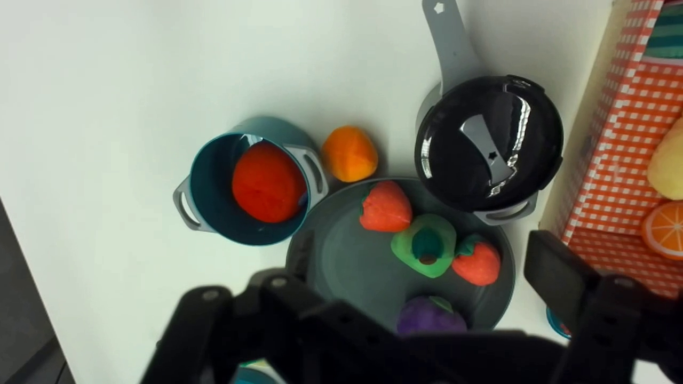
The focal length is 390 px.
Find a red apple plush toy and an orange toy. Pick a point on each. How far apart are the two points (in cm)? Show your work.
Red apple plush toy: pixel (475, 264), depth ≈ 39.5 cm
Orange toy: pixel (349, 152), depth ≈ 37.4 cm
Gap across the image ≈ 16.9 cm
Depth gap = 39.5 - 37.4 = 2.1 cm
Distance = sqrt(gap across the image^2 + depth gap^2) = sqrt(16.9^2 + 2.1^2) = 17.0 cm
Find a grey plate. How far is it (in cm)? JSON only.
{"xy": [340, 255], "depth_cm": 46.8}
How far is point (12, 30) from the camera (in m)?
0.404
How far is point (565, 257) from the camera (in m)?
0.131
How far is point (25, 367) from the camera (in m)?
1.076
